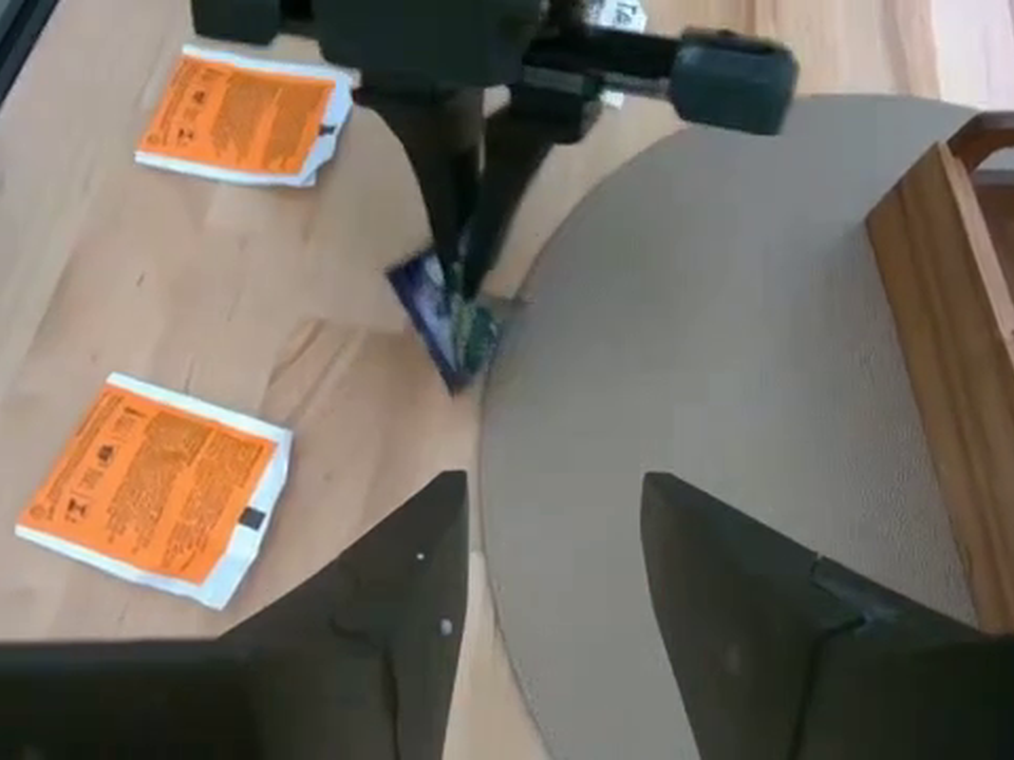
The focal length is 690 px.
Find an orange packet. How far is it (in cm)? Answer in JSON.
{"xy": [151, 505], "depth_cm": 23.4}
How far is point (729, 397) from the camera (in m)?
0.266
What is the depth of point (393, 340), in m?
0.268
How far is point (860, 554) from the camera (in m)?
0.247
